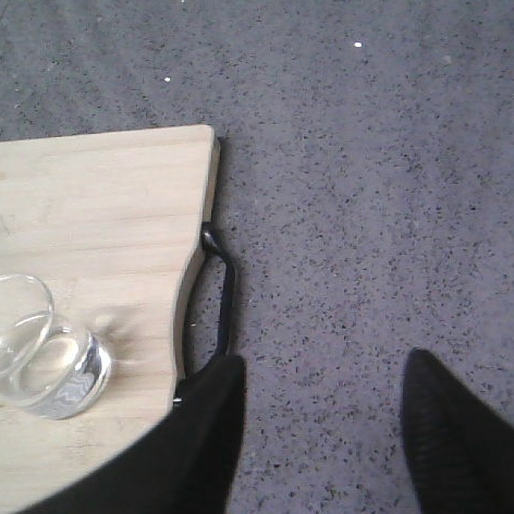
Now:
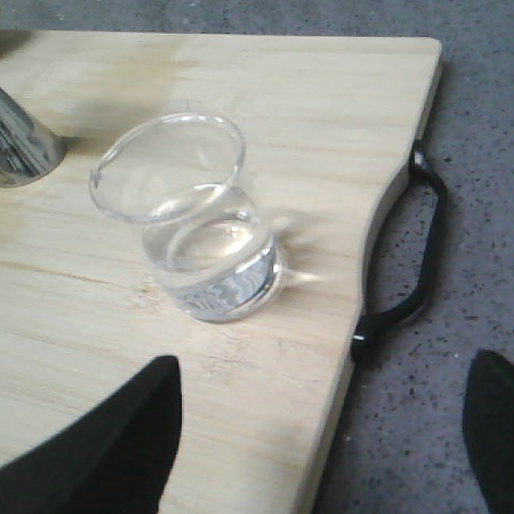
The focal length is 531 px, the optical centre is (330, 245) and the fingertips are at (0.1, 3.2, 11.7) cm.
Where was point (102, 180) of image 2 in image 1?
out of view
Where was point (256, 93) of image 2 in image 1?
[63, 199]
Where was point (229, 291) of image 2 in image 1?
[69, 395]
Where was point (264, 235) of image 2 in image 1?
[87, 343]
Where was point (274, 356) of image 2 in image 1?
[117, 433]
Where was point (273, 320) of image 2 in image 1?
[110, 405]
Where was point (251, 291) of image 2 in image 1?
[88, 386]
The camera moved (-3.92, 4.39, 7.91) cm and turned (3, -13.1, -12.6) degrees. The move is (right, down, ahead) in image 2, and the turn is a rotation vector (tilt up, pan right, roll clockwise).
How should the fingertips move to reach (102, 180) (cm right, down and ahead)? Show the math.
In image 1: out of view, so can't triangulate
Depth by eye ≈ 17.0 cm
Right of the camera = (x - centre x) · depth / focal length = (102 - 330) · 17.0 / 531 = -7.3 cm
Down from the camera = (y - centre y) · depth / focal length = (180 - 245) · 17.0 / 531 = -2.1 cm
From the fingertips = (right, down, depth) - fingertips = (-7.3, -2.1, 17.0) - (0.1, 3.2, 11.7) = (-7.4, -5.3, 5.3) cm
Would the fingertips close on that exact spot? no
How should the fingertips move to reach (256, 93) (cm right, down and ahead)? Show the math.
In image 1: (63, 199)
Lens distortion: small
With the camera's turn undone = (63, 199) rotated by (-3, 13.1, 12.6) degrees = (213, 190)
Disparity in y = 190 - 93 = 97 px
Pixels from centre = 190 - 245 = -55 px
Depth = (focal length · move down - pixels from centre · move ahead) / disparity = (531 · 4.39 - (-55) · 7.91) / 97 = (2331.09 - (-435.05)) / 97 = 2766.14 / 97 = 28.5 cm
Right of the camera = (x - centre x) · depth / focal length = (256 - 330) · 28.5 / 531 = -4.0 cm
Down from the camera = (y - centre y) · depth / focal length = (93 - 245) · 28.5 / 531 = -8.2 cm
From the fingertips = (right, down, depth) - fingertips = (-4.0, -8.2, 28.5) - (0.1, 3.2, 11.7) = (-4.1, -11.4, 16.8) cm
Would the fingertips close on that exact spot? no
